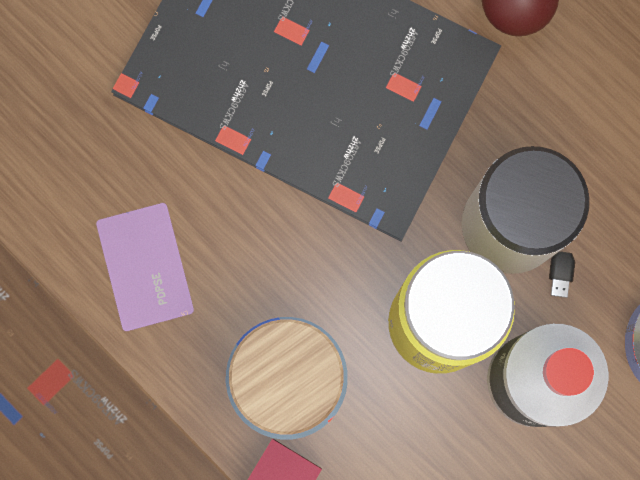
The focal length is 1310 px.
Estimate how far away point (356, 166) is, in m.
0.972
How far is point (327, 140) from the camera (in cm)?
97.5
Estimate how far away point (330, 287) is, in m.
0.969
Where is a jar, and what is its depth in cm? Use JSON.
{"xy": [451, 312], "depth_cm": 82.4}
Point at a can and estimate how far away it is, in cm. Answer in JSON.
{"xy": [525, 209], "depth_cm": 86.7}
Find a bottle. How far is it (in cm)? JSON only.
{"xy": [548, 377], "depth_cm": 82.1}
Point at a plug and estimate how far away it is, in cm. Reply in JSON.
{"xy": [561, 273], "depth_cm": 96.2}
